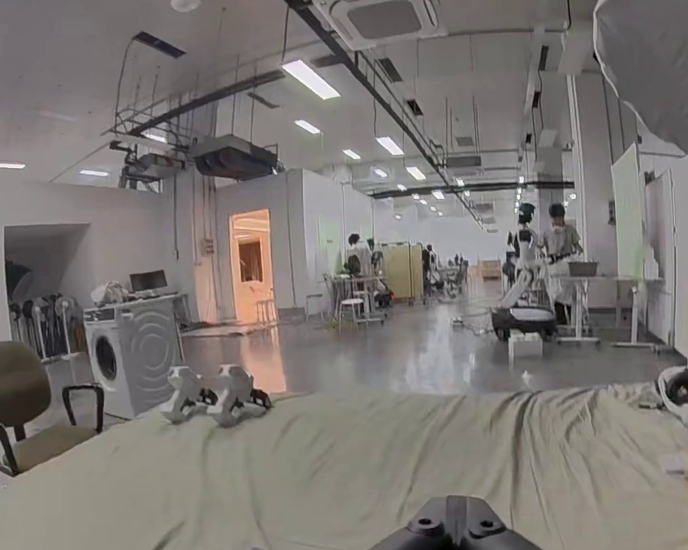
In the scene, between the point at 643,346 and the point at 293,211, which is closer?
the point at 643,346

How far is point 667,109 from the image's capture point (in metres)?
0.89

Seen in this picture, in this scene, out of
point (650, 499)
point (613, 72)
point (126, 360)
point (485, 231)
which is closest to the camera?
point (650, 499)

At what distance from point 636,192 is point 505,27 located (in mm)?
4035

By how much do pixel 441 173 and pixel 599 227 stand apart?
3125mm

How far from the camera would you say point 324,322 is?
674.2 cm

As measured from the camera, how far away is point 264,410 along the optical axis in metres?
1.25

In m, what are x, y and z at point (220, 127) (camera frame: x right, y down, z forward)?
(-2.619, -3.000, 7.580)

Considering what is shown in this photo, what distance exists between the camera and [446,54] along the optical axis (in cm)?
652.3

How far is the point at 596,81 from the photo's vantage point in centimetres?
494.9

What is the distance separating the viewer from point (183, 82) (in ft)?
23.00

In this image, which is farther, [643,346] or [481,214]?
[481,214]

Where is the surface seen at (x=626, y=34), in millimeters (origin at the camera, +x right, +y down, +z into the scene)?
(766, -793, 836)

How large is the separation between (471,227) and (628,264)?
3608mm

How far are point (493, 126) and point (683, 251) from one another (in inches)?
203.49

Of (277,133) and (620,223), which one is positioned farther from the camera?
(277,133)

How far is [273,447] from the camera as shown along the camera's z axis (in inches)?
36.45

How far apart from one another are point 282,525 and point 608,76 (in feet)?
4.93

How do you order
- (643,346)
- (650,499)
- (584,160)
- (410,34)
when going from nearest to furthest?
(650,499)
(643,346)
(410,34)
(584,160)

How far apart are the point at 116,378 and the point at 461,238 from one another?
19.719 ft

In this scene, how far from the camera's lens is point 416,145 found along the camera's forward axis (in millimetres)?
7226

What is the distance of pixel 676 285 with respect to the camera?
8.405 feet

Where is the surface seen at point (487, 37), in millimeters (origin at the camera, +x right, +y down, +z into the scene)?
(2174, -4295, 5834)
